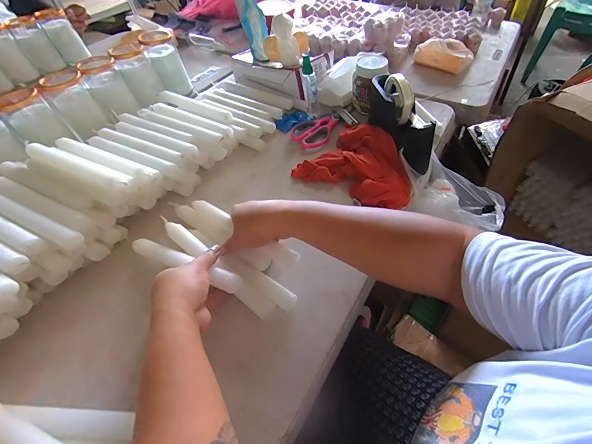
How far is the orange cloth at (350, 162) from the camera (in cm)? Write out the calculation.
Edges: (301, 162), (407, 204)
True size: about 19.6 cm
Apparent size = sqrt((407 - 301)^2 + (204 - 162)^2) = 114 px
Focal length: about 310 px
Depth = focal length * true size / apparent size = 310 * 19.6 / 114 = 53.3 cm
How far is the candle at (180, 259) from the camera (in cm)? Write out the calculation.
Edges: (132, 242), (240, 286)
True size: about 15.2 cm
Apparent size = sqrt((240 - 132)^2 + (286 - 242)^2) = 117 px
Depth = focal length * true size / apparent size = 310 * 15.2 / 117 = 40.3 cm
